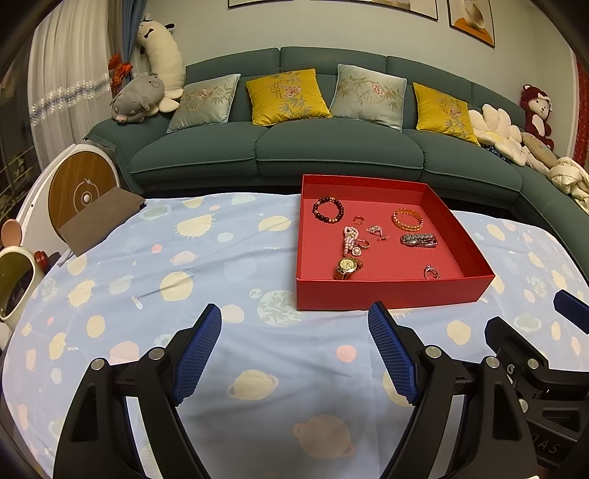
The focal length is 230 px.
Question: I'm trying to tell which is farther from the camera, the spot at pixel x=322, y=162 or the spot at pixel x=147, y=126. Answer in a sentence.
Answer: In terms of distance to the camera, between the spot at pixel x=322, y=162 and the spot at pixel x=147, y=126 the larger belongs to the spot at pixel x=147, y=126.

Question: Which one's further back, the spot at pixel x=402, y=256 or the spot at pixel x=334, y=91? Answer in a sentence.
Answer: Of the spot at pixel x=402, y=256 and the spot at pixel x=334, y=91, the more distant from the viewpoint is the spot at pixel x=334, y=91.

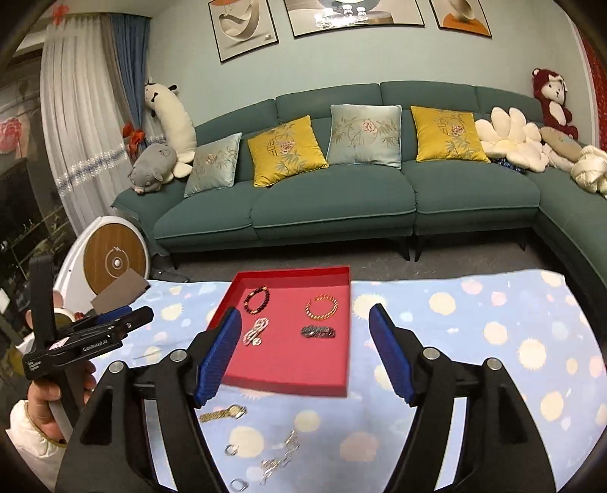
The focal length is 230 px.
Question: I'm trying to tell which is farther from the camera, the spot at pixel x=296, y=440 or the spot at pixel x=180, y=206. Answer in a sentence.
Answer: In terms of distance to the camera, between the spot at pixel x=296, y=440 and the spot at pixel x=180, y=206 the larger belongs to the spot at pixel x=180, y=206.

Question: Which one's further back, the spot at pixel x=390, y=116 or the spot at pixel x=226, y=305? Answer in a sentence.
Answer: Of the spot at pixel x=390, y=116 and the spot at pixel x=226, y=305, the more distant from the viewpoint is the spot at pixel x=390, y=116.

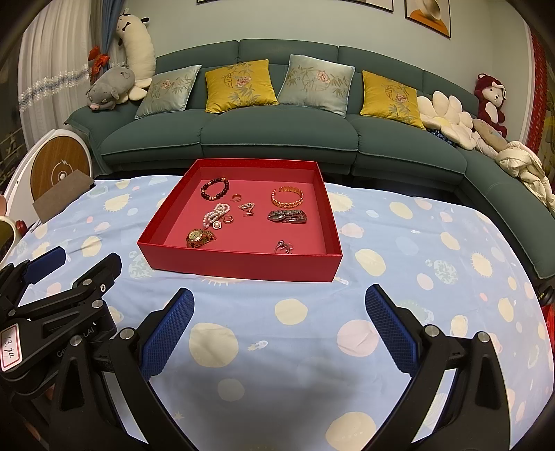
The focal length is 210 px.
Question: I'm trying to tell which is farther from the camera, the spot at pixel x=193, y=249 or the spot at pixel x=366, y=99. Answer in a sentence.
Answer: In terms of distance to the camera, between the spot at pixel x=193, y=249 and the spot at pixel x=366, y=99 the larger belongs to the spot at pixel x=366, y=99.

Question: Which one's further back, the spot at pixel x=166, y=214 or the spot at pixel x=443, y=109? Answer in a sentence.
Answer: Of the spot at pixel x=166, y=214 and the spot at pixel x=443, y=109, the more distant from the viewpoint is the spot at pixel x=443, y=109.

